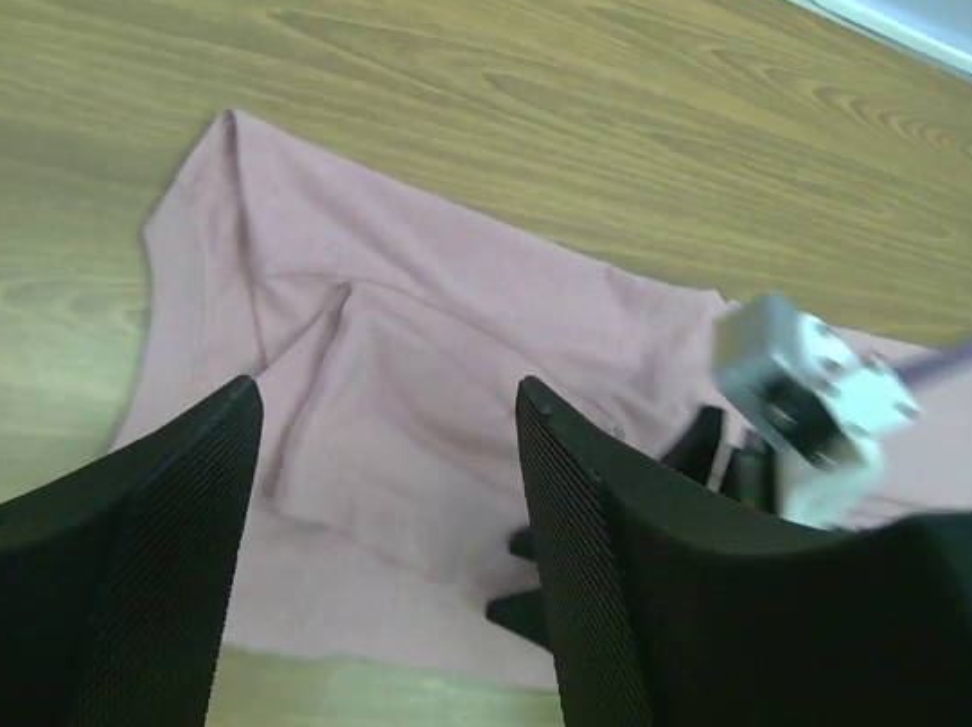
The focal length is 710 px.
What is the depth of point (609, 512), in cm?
8.0
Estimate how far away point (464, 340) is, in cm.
37.1
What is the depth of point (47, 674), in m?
0.065
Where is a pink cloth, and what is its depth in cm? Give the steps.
Pixel: (387, 313)
Opposite edges: (305, 654), (473, 212)
Size in the image = √((473 − 305)² + (654 − 212)²) = 473 px
Real size ≈ 23.5 cm
Distance = focal length × real size / size in the image = 710 × 23.5 / 473 = 35.3 cm
